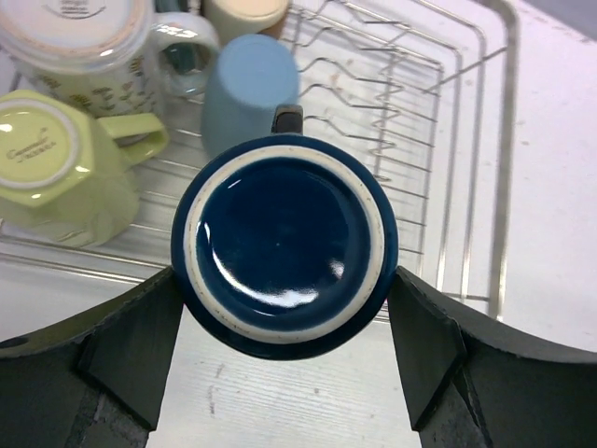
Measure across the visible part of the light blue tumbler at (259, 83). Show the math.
Physical size: about 6.9 cm
Endpoints: (203, 106), (297, 68)
Size in the image = sqrt((297 - 203)^2 + (106 - 68)^2) = 101 px
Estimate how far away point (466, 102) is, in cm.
44.7
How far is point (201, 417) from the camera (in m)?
0.315
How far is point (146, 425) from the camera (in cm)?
11.0
